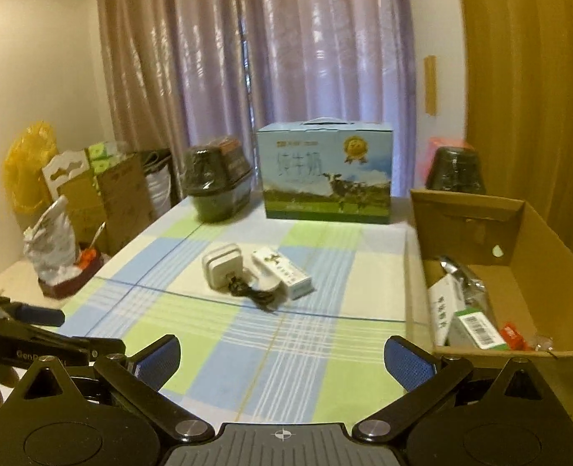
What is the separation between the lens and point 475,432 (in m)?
0.046

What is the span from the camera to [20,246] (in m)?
1.266

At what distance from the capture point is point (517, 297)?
1.276 ft

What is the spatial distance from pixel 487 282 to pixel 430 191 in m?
0.178

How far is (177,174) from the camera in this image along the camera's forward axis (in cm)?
175.2

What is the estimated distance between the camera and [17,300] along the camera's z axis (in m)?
0.939

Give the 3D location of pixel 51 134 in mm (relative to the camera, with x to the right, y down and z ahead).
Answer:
(-1237, -560, 1258)

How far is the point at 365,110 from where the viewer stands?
140.8 centimetres

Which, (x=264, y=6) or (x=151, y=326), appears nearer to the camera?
(x=151, y=326)

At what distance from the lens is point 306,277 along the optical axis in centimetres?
45.3

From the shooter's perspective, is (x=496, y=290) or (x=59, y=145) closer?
(x=496, y=290)

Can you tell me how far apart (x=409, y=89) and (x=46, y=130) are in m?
1.842

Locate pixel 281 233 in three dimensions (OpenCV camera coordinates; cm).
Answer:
(-1.0, 0.1, 63.9)

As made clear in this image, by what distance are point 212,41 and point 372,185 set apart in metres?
1.348

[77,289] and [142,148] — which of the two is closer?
[77,289]

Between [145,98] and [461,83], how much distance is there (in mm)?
1729

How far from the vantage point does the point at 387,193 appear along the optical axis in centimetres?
60.3
